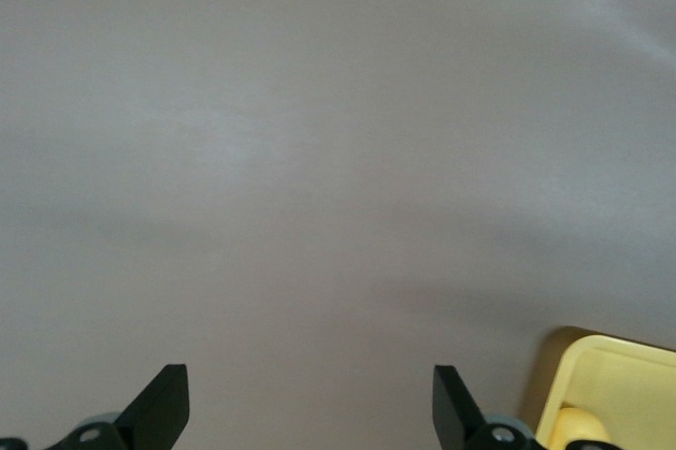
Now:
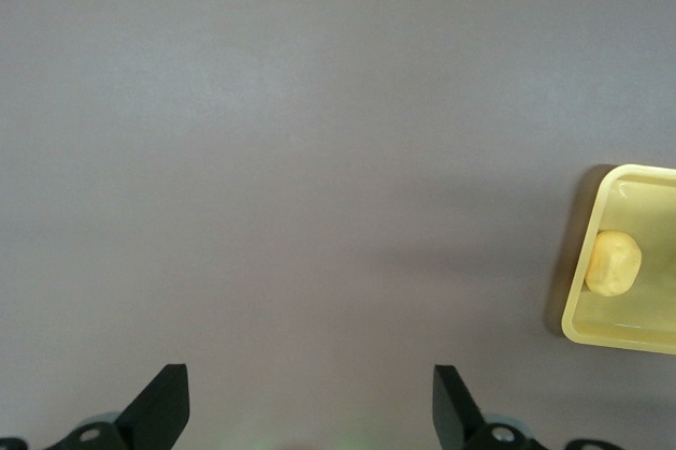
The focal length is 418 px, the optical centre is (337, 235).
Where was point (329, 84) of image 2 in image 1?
[263, 200]
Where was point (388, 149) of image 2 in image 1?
[322, 279]
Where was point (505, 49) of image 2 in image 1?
[464, 187]
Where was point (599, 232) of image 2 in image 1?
[562, 406]
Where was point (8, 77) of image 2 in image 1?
out of view
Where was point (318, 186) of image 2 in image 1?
[240, 309]
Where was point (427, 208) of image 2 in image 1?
[361, 350]
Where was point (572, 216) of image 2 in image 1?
[531, 381]
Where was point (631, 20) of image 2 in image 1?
[608, 174]
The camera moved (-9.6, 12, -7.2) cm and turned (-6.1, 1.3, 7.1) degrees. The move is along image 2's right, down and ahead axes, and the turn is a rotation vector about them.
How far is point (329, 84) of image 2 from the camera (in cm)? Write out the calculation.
Same point in image 1: (263, 200)
Lens distortion: small
With the camera's turn undone = (263, 200) rotated by (6.1, -1.3, -7.1) degrees = (245, 165)
Disparity in x = 245 - 329 = -84 px
Pixels from centre = 245 - 337 = -92 px
Depth = (focal length · move right - pixels from centre · move ahead) / disparity = (418 · (-9.6) - (-92) · (-7.2)) / (-84) = (-4012.8 - 662.4) / (-84) = -4675.2 / (-84) = 55.7 cm
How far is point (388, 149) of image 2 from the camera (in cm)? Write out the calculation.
Same point in image 1: (322, 279)
Lens distortion: small
With the camera's turn undone = (322, 279) rotated by (6.1, -1.3, -7.1) degrees = (315, 237)
Disparity in y = 237 - 149 = 88 px
Pixels from centre = 237 - 235 = 2 px
Depth = (focal length · move down - pixels from centre · move ahead) / disparity = (418 · 12 - 2 · (-7.2)) / 88 = (5016 - (-14.4)) / 88 = 5030.4 / 88 = 57.2 cm
